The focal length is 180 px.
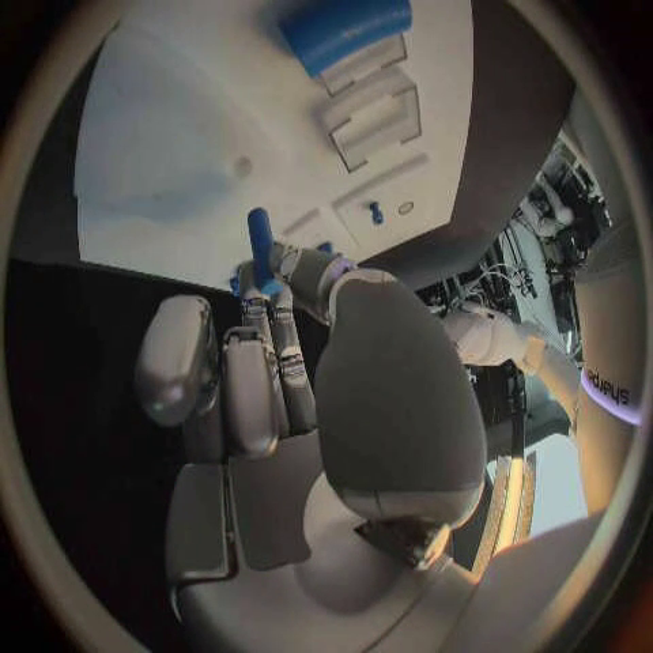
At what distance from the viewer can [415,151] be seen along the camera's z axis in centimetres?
13.2

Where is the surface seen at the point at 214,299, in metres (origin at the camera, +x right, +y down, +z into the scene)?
(-0.179, -0.036, 0.278)

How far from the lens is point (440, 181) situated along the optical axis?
0.550 ft

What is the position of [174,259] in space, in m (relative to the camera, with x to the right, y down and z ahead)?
(-0.182, -0.068, 0.180)

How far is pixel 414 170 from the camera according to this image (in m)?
0.150

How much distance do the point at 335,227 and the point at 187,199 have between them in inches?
6.57

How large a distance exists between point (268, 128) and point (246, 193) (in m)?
0.057

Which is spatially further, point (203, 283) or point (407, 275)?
point (407, 275)

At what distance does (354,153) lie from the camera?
0.114m

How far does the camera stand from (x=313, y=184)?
15.6 centimetres

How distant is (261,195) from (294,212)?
0.043 m

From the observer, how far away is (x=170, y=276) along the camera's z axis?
0.676ft

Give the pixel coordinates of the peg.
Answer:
[260,236]

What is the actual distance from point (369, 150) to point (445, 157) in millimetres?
104

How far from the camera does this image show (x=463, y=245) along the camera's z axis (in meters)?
0.347

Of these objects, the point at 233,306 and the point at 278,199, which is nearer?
the point at 278,199

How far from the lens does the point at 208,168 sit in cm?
10.6
